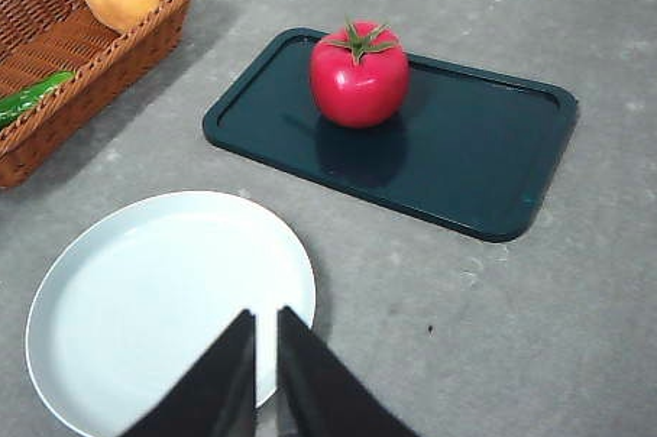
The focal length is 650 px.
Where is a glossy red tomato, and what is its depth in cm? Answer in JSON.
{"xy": [359, 77], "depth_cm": 46.6}
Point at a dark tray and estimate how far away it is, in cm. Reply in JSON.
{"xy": [468, 161], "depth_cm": 47.9}
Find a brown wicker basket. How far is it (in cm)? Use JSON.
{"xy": [6, 47], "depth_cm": 63.8}
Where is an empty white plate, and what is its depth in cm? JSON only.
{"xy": [168, 307], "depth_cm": 42.7}
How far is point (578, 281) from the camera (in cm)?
40.6
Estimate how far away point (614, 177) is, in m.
0.456
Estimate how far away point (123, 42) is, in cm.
53.5
